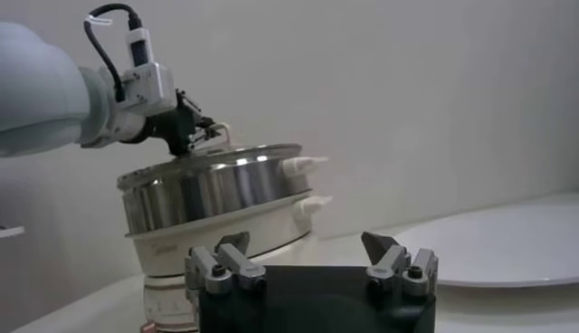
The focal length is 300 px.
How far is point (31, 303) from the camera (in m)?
1.013
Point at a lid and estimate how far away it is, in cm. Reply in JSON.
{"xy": [222, 154], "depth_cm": 38.0}
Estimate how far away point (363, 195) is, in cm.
76.4
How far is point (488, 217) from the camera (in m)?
0.592
